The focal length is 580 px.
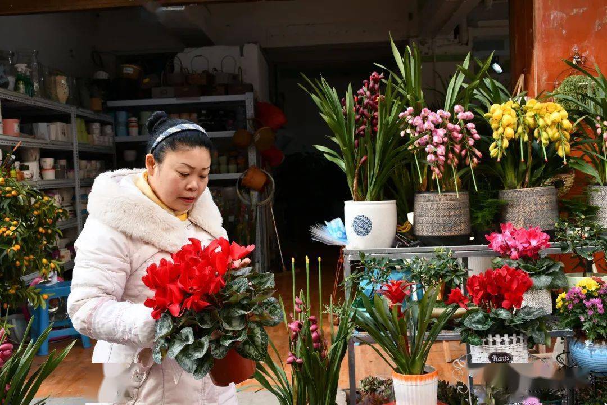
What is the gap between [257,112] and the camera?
7117 millimetres

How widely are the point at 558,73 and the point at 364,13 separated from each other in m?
5.22

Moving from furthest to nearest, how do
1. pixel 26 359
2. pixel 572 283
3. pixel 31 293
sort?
pixel 31 293 → pixel 572 283 → pixel 26 359

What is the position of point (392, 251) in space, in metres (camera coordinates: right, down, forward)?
(0.33, 0.18, 2.19)

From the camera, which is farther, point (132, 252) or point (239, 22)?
point (239, 22)

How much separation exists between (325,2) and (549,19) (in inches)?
203

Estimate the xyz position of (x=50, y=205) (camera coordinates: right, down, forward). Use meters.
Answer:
(-1.69, 0.02, 3.90)

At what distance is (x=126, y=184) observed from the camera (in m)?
1.63

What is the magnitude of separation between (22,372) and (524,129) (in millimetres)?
1785

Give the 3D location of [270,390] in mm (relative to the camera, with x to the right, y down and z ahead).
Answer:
(-85, 487, 1519)

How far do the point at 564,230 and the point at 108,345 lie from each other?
1.67 metres

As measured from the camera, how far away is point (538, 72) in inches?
123

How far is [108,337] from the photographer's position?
1371 mm

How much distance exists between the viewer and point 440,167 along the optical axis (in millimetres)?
2182

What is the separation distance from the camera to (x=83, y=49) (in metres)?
7.39

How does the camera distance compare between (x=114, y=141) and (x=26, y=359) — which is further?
(x=114, y=141)

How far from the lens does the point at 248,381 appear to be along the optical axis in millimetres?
3635

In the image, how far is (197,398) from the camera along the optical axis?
60.1 inches

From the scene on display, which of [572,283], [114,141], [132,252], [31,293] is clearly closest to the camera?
[132,252]

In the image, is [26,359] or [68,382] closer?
[26,359]

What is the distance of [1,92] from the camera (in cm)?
421

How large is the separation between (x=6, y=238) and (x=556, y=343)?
10.2 ft

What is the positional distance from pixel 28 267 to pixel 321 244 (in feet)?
24.4
